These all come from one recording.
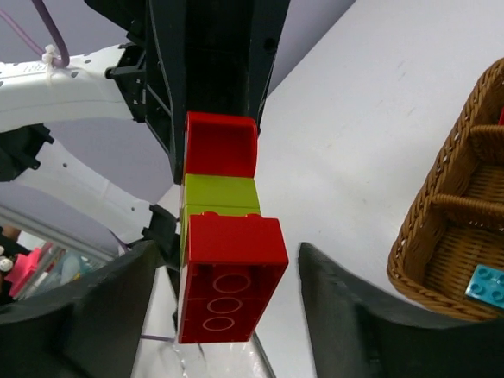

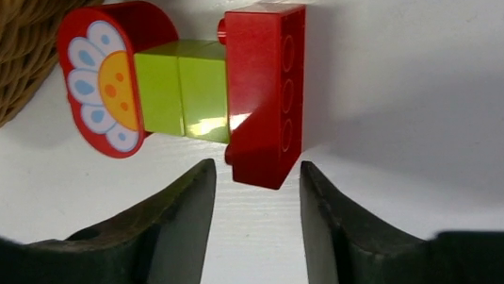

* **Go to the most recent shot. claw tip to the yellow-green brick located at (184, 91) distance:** 4 centimeters.
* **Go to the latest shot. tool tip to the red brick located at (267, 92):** 4 centimeters.
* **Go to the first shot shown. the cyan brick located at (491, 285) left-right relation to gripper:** Right.
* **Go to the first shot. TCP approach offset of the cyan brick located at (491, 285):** 6 centimeters.
